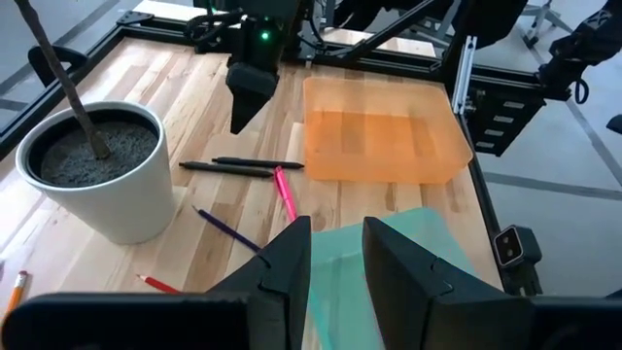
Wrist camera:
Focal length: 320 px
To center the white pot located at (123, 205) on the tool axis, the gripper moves 8.2 inches left and 3.3 inches down.
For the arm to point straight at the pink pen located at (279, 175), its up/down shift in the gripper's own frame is 4.2 inches down.
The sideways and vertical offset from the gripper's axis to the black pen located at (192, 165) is 7.7 inches left and 3.6 inches down.
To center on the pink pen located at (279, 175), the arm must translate left.
